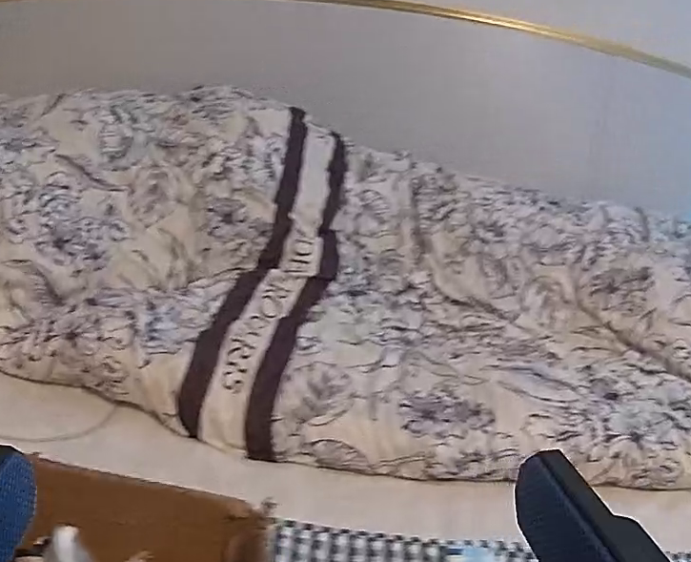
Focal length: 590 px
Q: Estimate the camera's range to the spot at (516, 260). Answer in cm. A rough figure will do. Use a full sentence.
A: Seen from the camera, the spot at (516, 260) lies at a depth of 95cm.
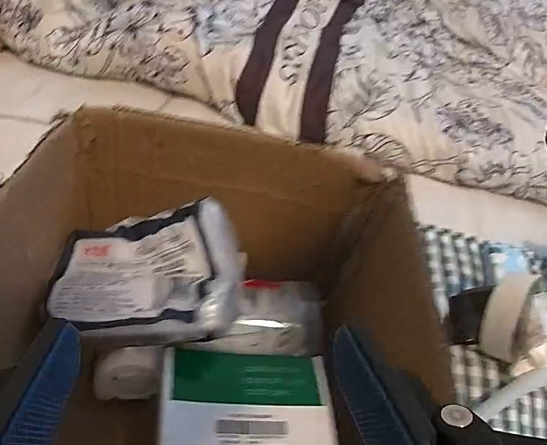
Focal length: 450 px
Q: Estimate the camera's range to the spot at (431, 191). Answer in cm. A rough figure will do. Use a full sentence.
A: Seen from the camera, the spot at (431, 191) lies at a depth of 55cm.
